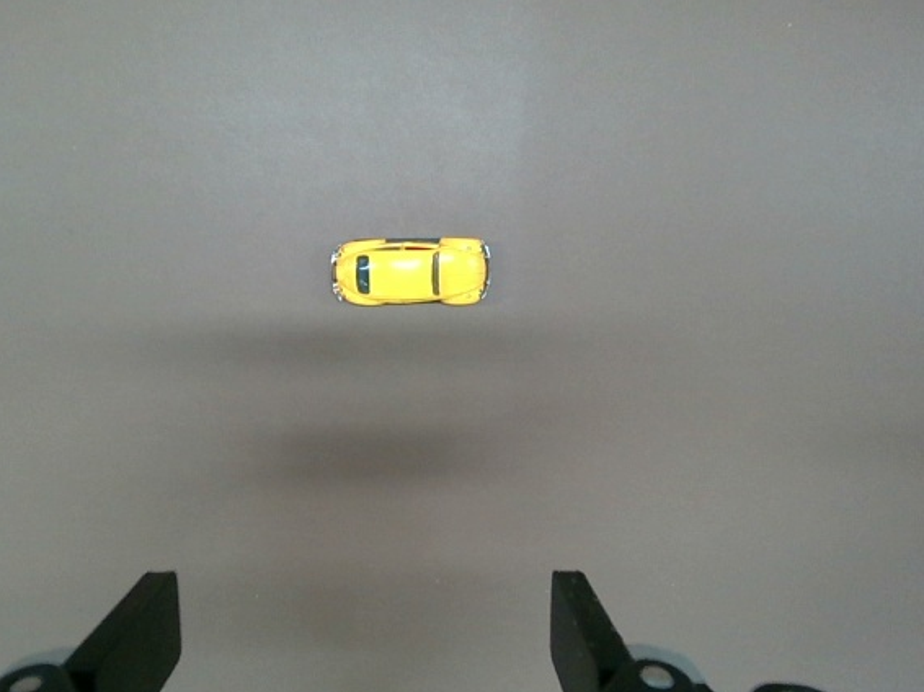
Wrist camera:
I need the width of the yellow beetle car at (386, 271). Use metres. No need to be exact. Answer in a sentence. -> The yellow beetle car at (386, 271) has a width of 0.04 metres.
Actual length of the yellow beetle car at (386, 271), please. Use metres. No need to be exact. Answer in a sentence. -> The estimated length of the yellow beetle car at (386, 271) is 0.11 metres.
